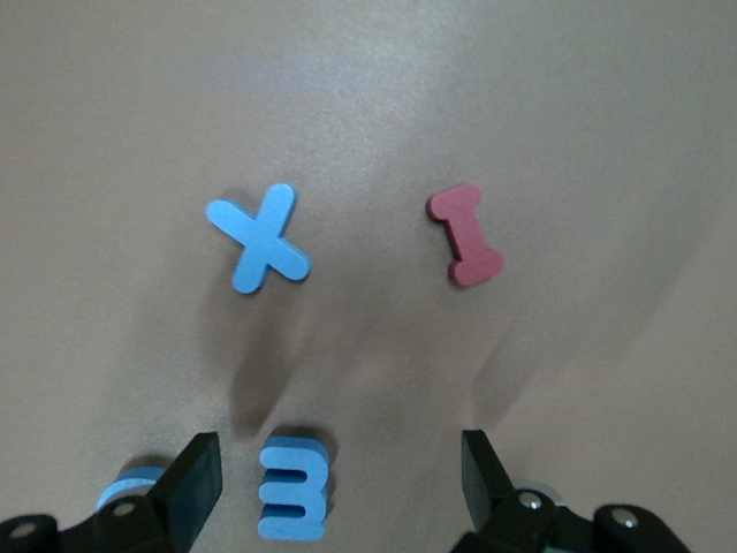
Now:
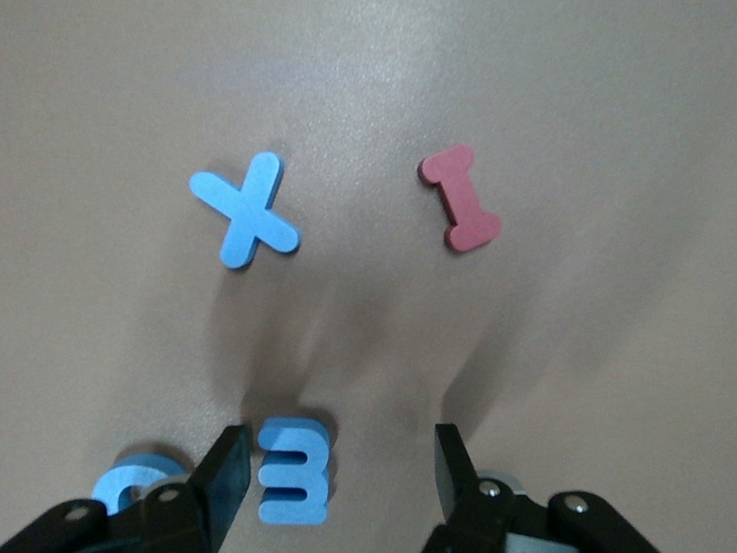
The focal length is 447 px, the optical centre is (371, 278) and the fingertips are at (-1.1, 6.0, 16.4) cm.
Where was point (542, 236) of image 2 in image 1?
[544, 271]
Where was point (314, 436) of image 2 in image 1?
[314, 455]
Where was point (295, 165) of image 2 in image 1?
[308, 195]
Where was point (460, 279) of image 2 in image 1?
[462, 310]
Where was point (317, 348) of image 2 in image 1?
[321, 371]
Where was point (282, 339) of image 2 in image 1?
[288, 361]
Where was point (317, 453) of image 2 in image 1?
[316, 472]
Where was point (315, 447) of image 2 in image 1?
[315, 466]
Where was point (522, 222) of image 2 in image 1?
[524, 259]
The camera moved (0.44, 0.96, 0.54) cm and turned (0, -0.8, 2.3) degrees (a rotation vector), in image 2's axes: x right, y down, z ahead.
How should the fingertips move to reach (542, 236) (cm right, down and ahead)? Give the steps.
Same point in image 1: (544, 271)
Lens distortion: small
With the camera's turn undone = (544, 271) rotated by (0, 0.8, -2.3) degrees = (551, 264)
Disparity in y = 264 - 236 = 28 px
Pixels from centre = 264 - 278 = -14 px
Depth = (focal length · move down - pixels from centre · move ahead) / disparity = (447 · 0.96 - (-14) · 0.54) / 28 = (429.12 - (-7.56)) / 28 = 436.68 / 28 = 15.6 cm
Right of the camera = (x - centre x) · depth / focal length = (542 - 371) · 15.6 / 447 = 6.0 cm
Down from the camera = (y - centre y) · depth / focal length = (236 - 278) · 15.6 / 447 = -1.5 cm
From the fingertips = (right, down, depth) - fingertips = (6.0, -1.5, 15.6) - (-1.1, 6.0, 16.4) = (7.1, -7.5, -0.8) cm
Between the fingers? no
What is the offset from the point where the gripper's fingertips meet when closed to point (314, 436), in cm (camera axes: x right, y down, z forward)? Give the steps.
Same point in image 1: (314, 455)
Lens distortion: small
With the camera's turn undone = (314, 455) rotated by (0, 0.8, -2.3) degrees = (327, 457)
Disparity in y = 457 - 436 = 21 px
Pixels from centre = 457 - 278 = 179 px
Depth = (focal length · move down - pixels from centre · move ahead) / disparity = (447 · 0.96 - 179 · 0.54) / 21 = (429.12 - 96.66) / 21 = 332.46 / 21 = 15.8 cm
Right of the camera = (x - centre x) · depth / focal length = (314 - 371) · 15.8 / 447 = -2.0 cm
Down from the camera = (y - centre y) · depth / focal length = (436 - 278) · 15.8 / 447 = 5.6 cm
From the fingertips = (right, down, depth) - fingertips = (-2.0, 5.6, 15.8) - (-1.1, 6.0, 16.4) = (-0.9, -0.4, -0.6) cm
Between the fingers? yes
